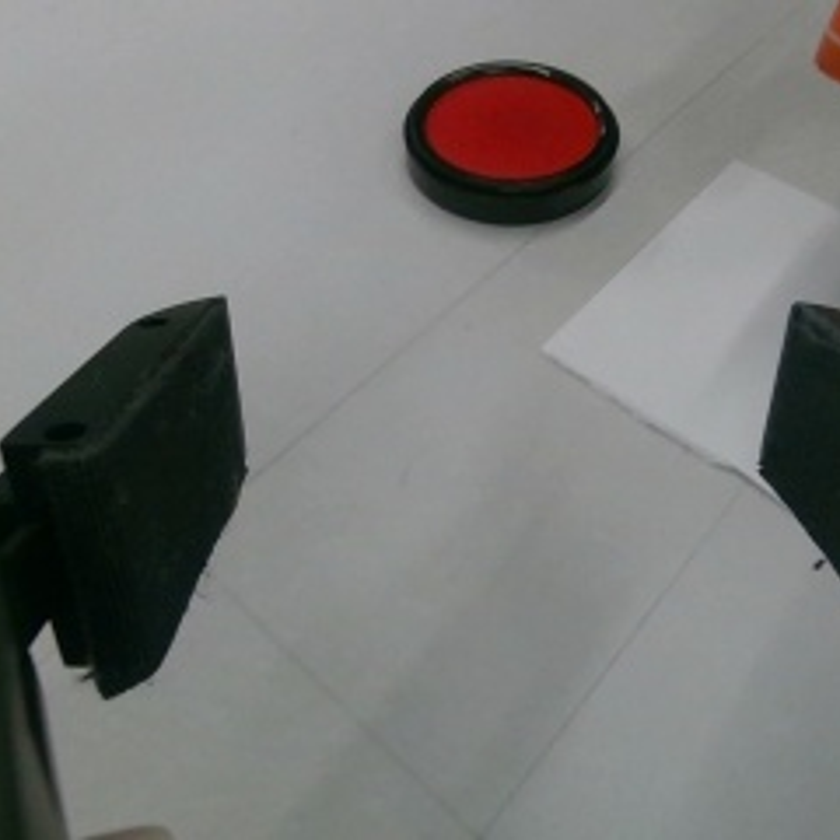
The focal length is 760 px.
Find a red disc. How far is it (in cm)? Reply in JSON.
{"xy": [512, 131], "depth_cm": 24.2}
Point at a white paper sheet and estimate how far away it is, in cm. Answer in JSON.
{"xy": [673, 337], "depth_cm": 21.1}
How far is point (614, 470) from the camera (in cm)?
18.8
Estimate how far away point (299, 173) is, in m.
0.251
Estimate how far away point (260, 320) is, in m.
0.215
